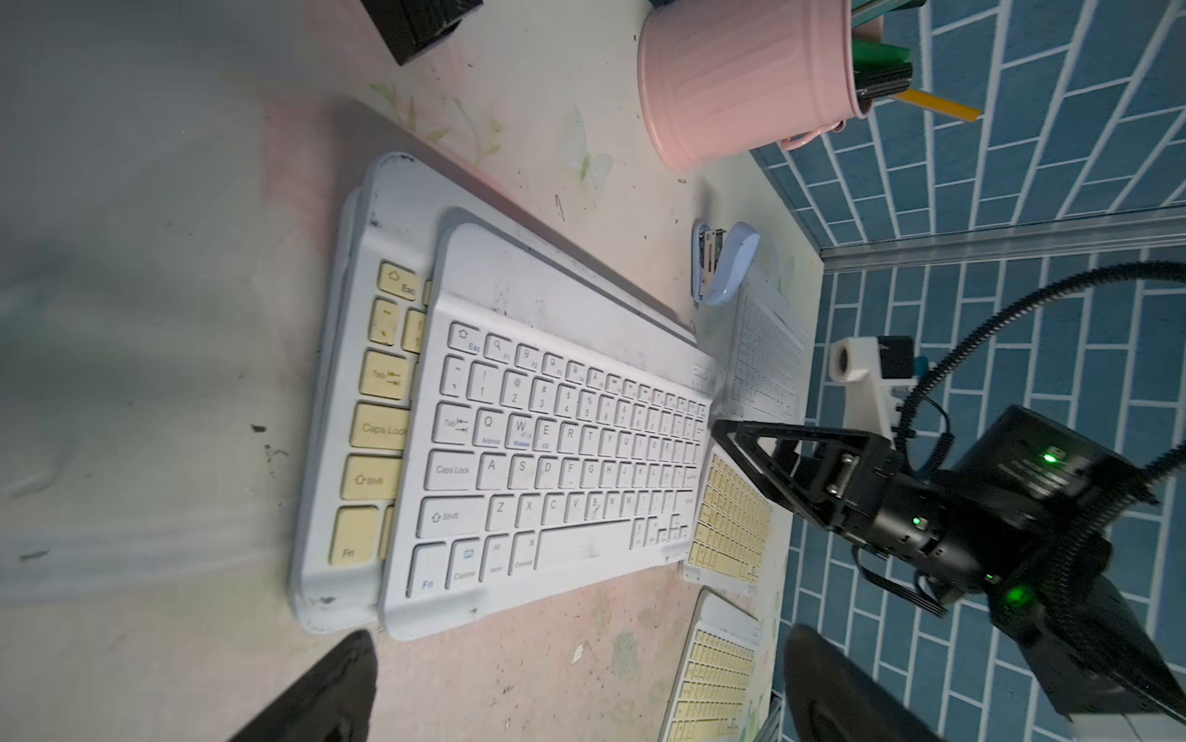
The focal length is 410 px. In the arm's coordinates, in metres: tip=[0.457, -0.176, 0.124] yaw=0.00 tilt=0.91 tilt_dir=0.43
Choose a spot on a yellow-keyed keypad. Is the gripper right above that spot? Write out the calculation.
Yellow-keyed keypad: pixel (356, 527)
Where the gripper would land: (407, 527)
Gap right in the picture ≈ -0.016 m
Gap up in the picture ≈ 0.004 m
Picture right, in the arm's axes = (cos(yaw), sin(yaw)) = (cos(0.00), sin(0.00)) = (1.000, 0.000)
Picture up, in the arm's axes = (-sin(yaw), cos(yaw)) = (0.000, 1.000)
Move = gap right · picture right + gap up · picture up = -0.016 · (1.000, 0.000) + 0.004 · (0.000, 1.000) = (-0.016, 0.004) m
Target = tip + move = (0.457, -0.176) + (-0.016, 0.004) = (0.441, -0.172) m
Length of the move = √((-0.016)² + 0.004²) = 0.016 m
Lined up (within 0.02 m)? 0.016 < 0.02, so yes
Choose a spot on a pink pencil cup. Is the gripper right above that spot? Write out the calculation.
Pink pencil cup: pixel (743, 65)
Where the gripper would land: (407, 527)
Gap right in the picture ≈ 0.176 m
Gap up in the picture ≈ 0.198 m
Picture right, in the arm's axes = (cos(yaw), sin(yaw)) = (cos(0.00), sin(0.00)) = (1.000, 0.000)
Picture up, in the arm's axes = (-sin(yaw), cos(yaw)) = (0.000, 1.000)
Move = gap right · picture right + gap up · picture up = 0.176 · (1.000, 0.000) + 0.198 · (0.000, 1.000) = (0.176, 0.198) m
Target = tip + move = (0.457, -0.176) + (0.176, 0.198) = (0.633, 0.022) m
Length of the move = √(0.176² + 0.198²) = 0.265 m
Lined up (within 0.02 m)? 0.265 ≥ 0.02, so no
